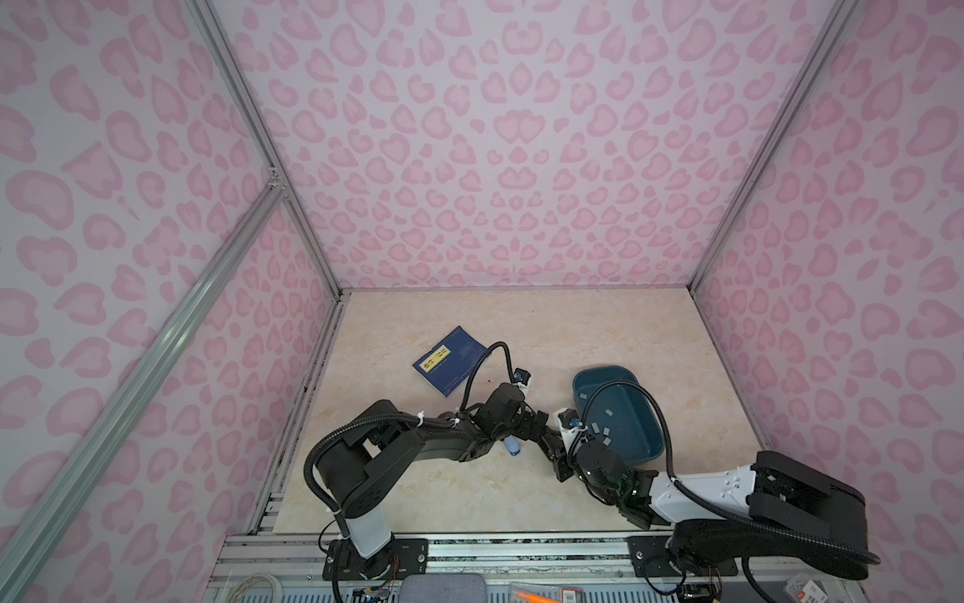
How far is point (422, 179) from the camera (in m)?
0.98
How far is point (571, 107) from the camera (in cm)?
86.2
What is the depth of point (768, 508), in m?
0.44
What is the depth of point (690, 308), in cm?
119.1
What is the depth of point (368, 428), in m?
0.50
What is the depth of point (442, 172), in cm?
97.0
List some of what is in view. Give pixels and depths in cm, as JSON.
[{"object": "aluminium diagonal frame bar", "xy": [199, 301], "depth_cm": 67.3}]
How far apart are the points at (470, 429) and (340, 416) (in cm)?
45.5
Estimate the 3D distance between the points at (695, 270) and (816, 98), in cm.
52.5
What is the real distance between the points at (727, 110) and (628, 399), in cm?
71.5
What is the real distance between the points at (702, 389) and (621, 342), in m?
0.24
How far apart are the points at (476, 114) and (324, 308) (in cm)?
76.0
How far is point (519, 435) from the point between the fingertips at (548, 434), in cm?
7.2
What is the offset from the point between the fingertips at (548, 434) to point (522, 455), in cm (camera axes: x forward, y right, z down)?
3.4, -5.6, 5.9
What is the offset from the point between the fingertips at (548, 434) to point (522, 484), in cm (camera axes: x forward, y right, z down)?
-0.8, -5.9, 10.8
